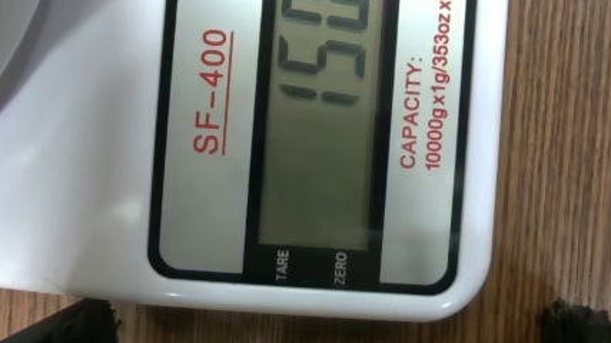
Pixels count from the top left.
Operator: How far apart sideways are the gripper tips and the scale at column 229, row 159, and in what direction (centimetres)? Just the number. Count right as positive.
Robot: -1.9
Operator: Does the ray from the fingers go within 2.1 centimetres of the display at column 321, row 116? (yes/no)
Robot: no
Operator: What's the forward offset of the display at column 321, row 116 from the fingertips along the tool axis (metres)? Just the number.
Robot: 0.008
